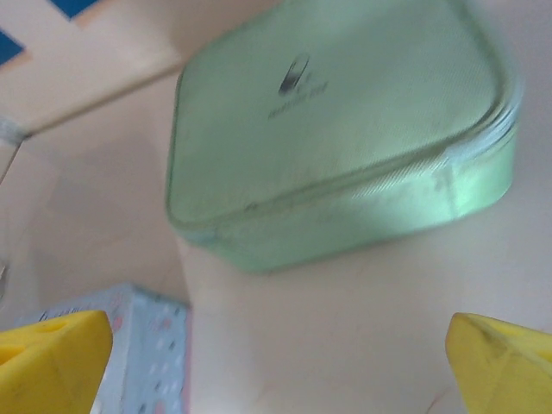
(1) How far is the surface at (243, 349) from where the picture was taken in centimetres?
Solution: 28.5cm
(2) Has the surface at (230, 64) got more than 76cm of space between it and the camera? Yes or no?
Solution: no
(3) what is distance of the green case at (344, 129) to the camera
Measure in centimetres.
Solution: 22.1cm
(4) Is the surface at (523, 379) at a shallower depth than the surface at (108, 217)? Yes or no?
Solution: yes
